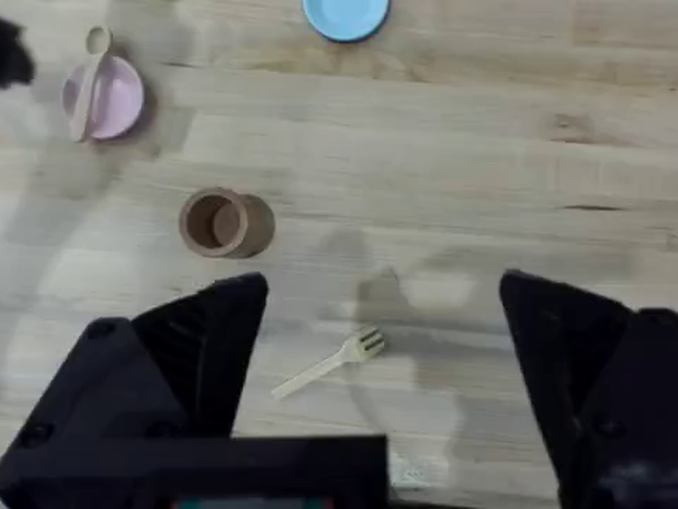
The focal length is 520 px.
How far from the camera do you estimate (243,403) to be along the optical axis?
0.482 m

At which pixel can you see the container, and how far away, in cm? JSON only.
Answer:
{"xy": [223, 222], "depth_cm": 47.2}

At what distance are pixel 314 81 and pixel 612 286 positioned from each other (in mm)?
331

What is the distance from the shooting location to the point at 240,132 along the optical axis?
491mm

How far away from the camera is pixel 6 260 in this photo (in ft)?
1.683

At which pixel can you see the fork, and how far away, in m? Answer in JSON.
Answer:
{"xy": [329, 362], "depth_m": 0.470}

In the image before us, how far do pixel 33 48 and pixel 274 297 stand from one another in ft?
1.102

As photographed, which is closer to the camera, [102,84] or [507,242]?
[507,242]

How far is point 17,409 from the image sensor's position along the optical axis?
1.662 feet

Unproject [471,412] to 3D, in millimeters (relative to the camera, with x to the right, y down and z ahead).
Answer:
(118, 141, 457)

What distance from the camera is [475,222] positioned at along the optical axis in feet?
1.517

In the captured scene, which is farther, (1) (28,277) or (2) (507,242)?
(1) (28,277)

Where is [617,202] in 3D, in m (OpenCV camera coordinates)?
(0.252, -0.047, 0.448)

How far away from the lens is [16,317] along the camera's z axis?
0.510m

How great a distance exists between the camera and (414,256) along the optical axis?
46.8 centimetres

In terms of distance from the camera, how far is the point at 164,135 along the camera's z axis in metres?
0.499

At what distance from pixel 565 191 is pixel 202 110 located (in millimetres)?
345

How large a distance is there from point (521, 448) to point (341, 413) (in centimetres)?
16.4
